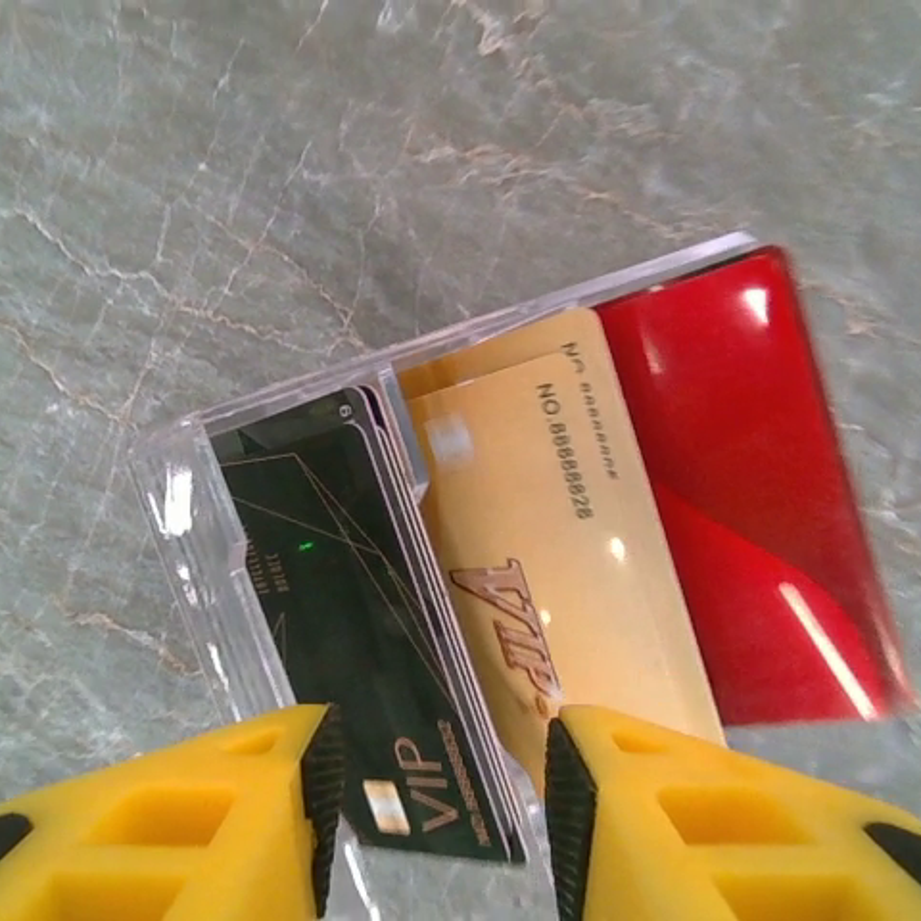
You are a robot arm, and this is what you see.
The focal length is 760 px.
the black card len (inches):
3.6
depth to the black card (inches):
5.6
